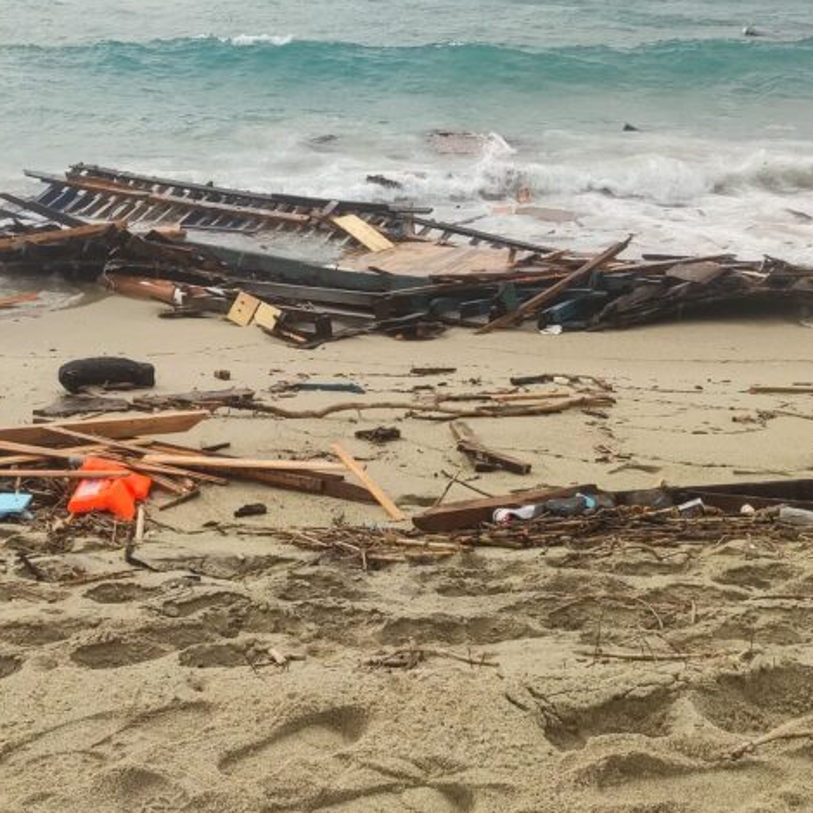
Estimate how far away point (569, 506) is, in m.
5.590
